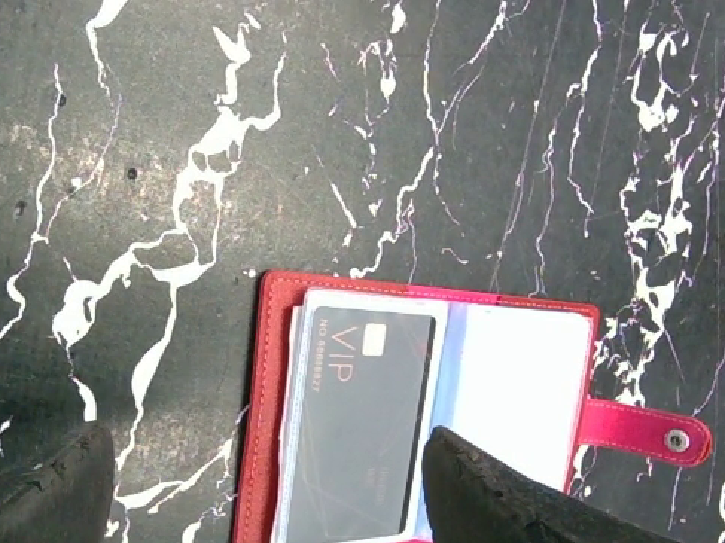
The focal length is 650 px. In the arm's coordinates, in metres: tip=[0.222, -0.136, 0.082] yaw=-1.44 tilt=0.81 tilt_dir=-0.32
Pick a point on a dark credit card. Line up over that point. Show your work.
Dark credit card: at (368, 348)
Spot straight below the gripper: (181, 386)
Gap right in the image ≈ 0.064 m
Gap up in the image ≈ 0.011 m
Image right, in the arm's axes = (cos(yaw), sin(yaw)) = (cos(-1.44), sin(-1.44)) = (0.130, -0.991)
Image up, in the arm's axes = (-sin(yaw), cos(yaw)) = (0.991, 0.130)
Move = gap right * image right + gap up * image up = 0.064 * (0.130, -0.991) + 0.011 * (0.991, 0.130) = (0.019, -0.062) m
Target = tip + move = (0.222, -0.136) + (0.019, -0.062) = (0.241, -0.198) m
Distance to move = sqrt(0.019^2 + (-0.062)^2) = 0.065 m
Lined up already (within 0.02 m)? 0.065 >= 0.02, so no
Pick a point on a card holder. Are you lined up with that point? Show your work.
Card holder: at (648, 432)
Spot straight below the gripper: (181, 386)
Gap right in the image ≈ 0.199 m
Gap up in the image ≈ -0.032 m
Image right, in the arm's axes = (cos(yaw), sin(yaw)) = (cos(-1.44), sin(-1.44)) = (0.130, -0.991)
Image up, in the arm's axes = (-sin(yaw), cos(yaw)) = (0.991, 0.130)
Move = gap right * image right + gap up * image up = 0.199 * (0.130, -0.991) + (-0.032) * (0.991, 0.130) = (-0.006, -0.201) m
Target = tip + move = (0.222, -0.136) + (-0.006, -0.201) = (0.216, -0.337) m
Distance to move = sqrt((-0.006)^2 + (-0.201)^2) = 0.201 m
Lined up (within 0.02 m)? 0.201 >= 0.02, so no
